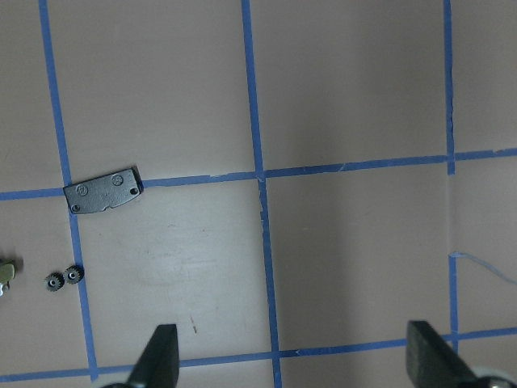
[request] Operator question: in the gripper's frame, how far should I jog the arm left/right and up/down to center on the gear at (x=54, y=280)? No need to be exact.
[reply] Shift 11 inches left and 3 inches down.
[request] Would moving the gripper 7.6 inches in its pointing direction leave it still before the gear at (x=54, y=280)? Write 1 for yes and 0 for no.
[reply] 1
